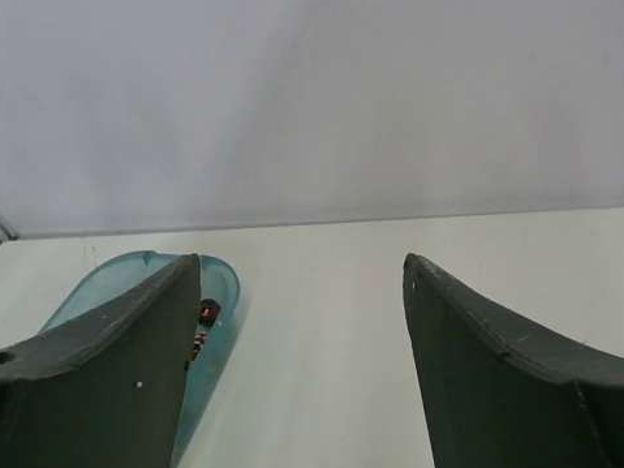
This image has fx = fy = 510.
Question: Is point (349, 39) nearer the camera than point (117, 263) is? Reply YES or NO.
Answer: YES

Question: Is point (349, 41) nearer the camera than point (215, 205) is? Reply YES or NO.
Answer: YES

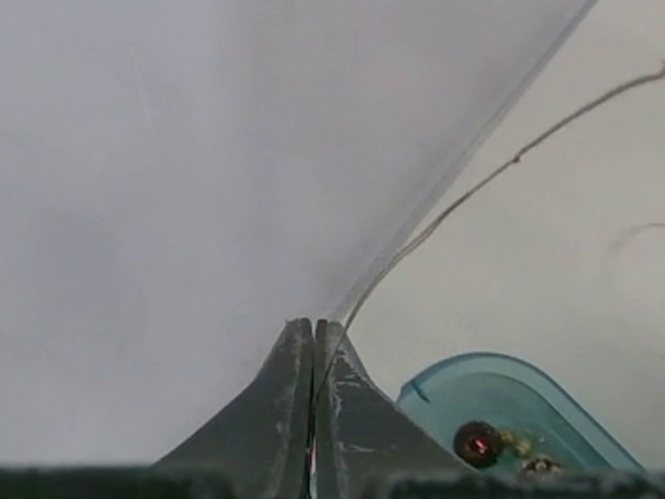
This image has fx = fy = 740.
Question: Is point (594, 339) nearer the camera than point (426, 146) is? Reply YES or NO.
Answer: YES

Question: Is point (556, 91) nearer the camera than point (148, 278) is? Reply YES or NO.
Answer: NO

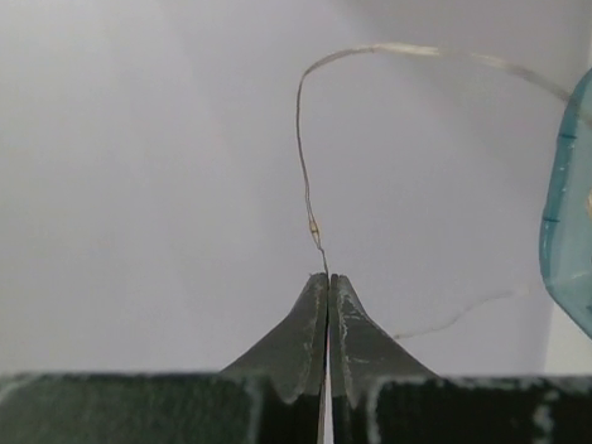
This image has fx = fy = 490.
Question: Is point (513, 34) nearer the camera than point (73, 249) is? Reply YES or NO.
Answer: YES

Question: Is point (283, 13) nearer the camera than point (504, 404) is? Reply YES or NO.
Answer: NO

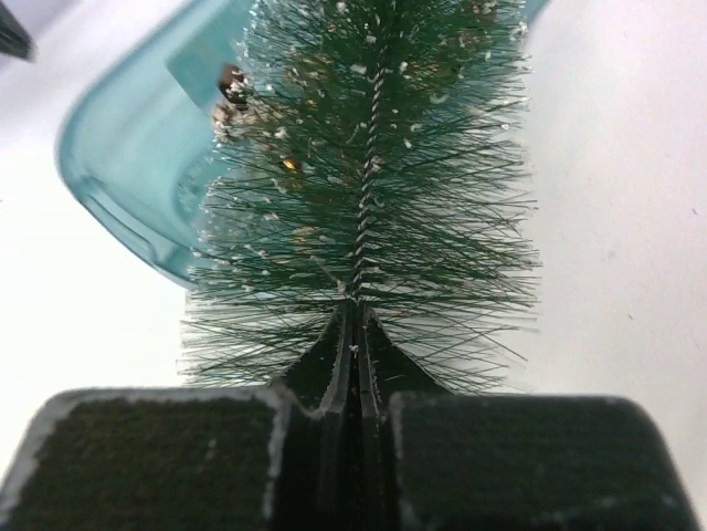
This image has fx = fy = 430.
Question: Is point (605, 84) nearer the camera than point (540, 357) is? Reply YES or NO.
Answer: NO

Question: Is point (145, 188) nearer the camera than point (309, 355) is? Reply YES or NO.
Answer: NO

